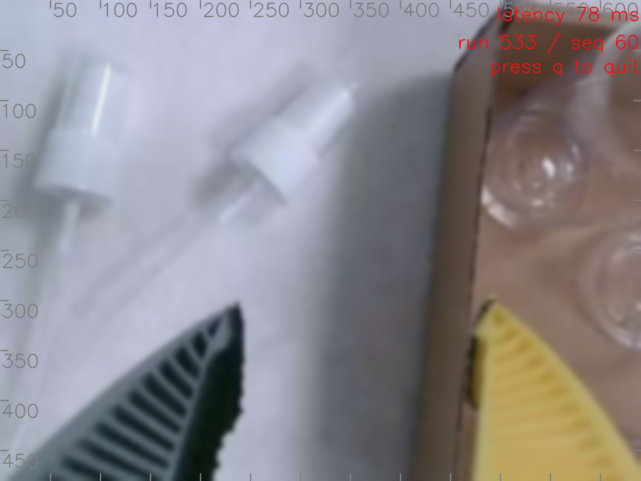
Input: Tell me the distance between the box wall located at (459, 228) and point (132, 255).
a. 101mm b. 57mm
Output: a
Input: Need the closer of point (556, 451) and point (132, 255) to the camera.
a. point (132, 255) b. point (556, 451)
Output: b
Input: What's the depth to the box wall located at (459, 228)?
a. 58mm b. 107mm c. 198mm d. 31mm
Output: c
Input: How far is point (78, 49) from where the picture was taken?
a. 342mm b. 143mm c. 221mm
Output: c
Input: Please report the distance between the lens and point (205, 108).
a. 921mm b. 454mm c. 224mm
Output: c
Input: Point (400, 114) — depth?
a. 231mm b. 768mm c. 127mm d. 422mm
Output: a
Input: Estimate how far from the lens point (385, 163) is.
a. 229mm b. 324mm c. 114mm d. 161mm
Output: a
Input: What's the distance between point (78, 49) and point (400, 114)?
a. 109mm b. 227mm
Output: a
